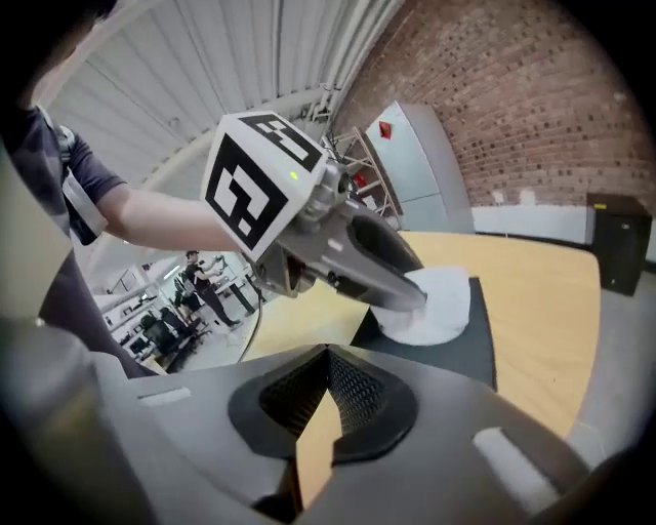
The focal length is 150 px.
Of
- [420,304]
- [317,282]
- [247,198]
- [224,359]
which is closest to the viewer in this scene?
[247,198]

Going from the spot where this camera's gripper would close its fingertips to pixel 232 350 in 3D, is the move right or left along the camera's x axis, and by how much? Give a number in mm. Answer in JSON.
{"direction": "left", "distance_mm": 1417}

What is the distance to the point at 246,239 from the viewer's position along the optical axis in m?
0.110

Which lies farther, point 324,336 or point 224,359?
point 224,359

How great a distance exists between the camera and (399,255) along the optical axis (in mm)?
152

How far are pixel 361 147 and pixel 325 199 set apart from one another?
9.375 ft

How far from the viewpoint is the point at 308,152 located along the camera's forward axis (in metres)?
0.108

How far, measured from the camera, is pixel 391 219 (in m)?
2.549

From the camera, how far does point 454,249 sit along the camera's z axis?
28.2cm

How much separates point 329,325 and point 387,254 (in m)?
0.185

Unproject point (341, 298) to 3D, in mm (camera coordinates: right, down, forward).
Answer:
(31, 73, 342)

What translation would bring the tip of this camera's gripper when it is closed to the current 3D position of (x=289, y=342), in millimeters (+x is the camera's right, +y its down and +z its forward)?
(-69, 98, 176)

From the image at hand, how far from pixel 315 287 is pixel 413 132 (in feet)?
4.552

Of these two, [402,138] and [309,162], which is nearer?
[309,162]

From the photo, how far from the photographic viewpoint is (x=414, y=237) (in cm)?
44.0

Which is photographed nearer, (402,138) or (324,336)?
(324,336)

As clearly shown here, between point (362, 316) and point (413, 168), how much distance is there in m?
1.455

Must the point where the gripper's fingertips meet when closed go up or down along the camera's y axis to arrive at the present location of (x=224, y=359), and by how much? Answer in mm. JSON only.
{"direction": "down", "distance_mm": 1302}

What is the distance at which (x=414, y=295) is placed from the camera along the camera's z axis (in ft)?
0.407

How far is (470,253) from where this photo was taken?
242mm

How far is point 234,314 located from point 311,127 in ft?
13.833

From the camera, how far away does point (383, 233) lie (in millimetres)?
150

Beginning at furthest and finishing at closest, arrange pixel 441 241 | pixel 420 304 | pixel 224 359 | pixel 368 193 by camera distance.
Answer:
pixel 368 193 → pixel 224 359 → pixel 441 241 → pixel 420 304

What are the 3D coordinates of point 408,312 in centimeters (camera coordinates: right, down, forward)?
(7.2, 4.1, 12.7)

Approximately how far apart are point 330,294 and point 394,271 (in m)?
0.271

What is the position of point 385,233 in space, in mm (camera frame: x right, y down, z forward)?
(59, -33, 149)

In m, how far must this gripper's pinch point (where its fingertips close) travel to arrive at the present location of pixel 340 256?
0.064
